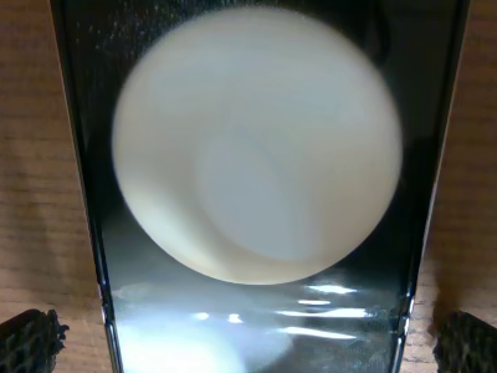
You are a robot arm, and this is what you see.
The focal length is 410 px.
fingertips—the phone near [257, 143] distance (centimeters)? 4.7
